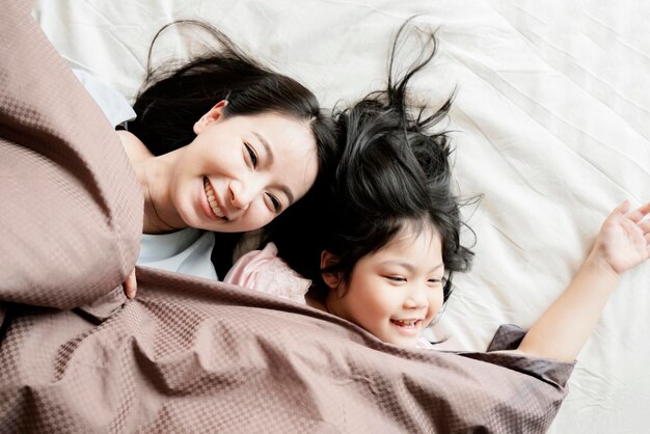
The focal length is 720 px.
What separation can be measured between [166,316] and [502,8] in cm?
84

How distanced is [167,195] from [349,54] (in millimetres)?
419

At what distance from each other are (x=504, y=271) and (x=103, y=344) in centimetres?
68

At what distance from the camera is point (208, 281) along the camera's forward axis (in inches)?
38.4

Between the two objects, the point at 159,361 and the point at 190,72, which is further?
the point at 190,72

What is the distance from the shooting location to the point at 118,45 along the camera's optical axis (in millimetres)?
1263

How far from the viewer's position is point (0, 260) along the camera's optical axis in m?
0.72

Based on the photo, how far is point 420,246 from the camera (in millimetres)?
1109

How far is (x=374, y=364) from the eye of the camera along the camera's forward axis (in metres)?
0.94

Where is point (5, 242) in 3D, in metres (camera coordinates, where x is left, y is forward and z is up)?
(0.33, 0.74, -0.03)

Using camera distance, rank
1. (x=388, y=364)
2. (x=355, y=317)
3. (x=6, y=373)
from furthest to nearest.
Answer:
(x=355, y=317) > (x=388, y=364) > (x=6, y=373)

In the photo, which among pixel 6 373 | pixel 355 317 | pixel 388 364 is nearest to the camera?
pixel 6 373

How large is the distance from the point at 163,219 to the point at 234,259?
0.15 m

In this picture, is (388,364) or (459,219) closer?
(388,364)

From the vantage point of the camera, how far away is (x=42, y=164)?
2.69 ft

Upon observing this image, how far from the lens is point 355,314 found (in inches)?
44.5

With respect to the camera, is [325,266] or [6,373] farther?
[325,266]

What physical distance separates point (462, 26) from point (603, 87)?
0.27 metres

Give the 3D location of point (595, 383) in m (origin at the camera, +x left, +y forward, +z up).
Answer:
(-0.44, 1.16, -0.27)

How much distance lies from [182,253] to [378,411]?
1.52ft

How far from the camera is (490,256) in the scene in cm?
122

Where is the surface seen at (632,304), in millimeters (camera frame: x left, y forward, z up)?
(-514, 1194, -146)

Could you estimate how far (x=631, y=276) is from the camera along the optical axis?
3.96 feet
